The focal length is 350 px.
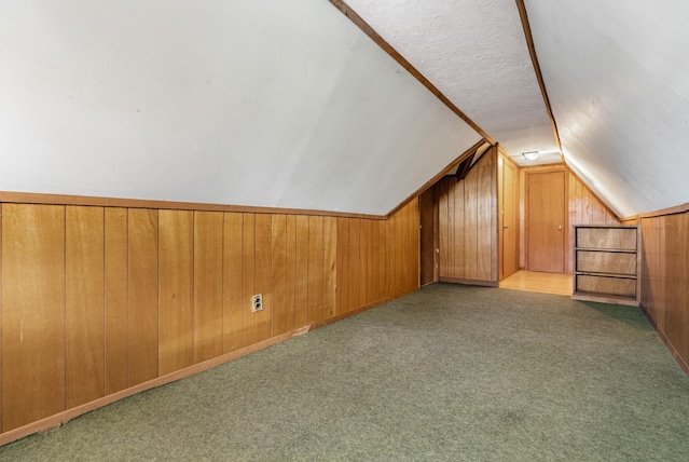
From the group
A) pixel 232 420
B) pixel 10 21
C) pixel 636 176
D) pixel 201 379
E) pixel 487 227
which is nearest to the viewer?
pixel 10 21

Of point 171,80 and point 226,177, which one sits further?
point 226,177

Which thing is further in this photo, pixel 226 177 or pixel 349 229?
pixel 349 229

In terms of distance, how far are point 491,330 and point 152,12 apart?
110 inches

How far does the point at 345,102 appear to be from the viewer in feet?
6.57

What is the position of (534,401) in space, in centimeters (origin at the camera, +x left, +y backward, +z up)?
(-89, -165, -80)

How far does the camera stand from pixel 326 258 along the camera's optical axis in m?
2.93

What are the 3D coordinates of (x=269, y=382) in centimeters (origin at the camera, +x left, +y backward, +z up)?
(40, -185, -80)

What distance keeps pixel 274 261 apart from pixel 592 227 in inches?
142

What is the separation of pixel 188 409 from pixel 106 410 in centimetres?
36

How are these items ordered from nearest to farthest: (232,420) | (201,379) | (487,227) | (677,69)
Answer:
(677,69) → (232,420) → (201,379) → (487,227)

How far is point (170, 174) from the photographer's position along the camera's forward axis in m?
1.71

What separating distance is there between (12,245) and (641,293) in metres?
4.79

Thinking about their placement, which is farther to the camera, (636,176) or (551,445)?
(636,176)

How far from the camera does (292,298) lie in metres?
2.61

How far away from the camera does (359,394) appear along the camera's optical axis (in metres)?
1.72

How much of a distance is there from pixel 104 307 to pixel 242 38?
133 cm

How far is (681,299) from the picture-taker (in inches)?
81.6

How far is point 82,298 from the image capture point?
1545mm

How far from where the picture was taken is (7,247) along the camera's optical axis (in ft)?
4.43

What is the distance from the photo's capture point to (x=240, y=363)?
6.91ft

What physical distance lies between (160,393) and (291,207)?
1.38m

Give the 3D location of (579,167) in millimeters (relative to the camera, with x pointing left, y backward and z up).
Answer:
(-3027, -4528, 813)
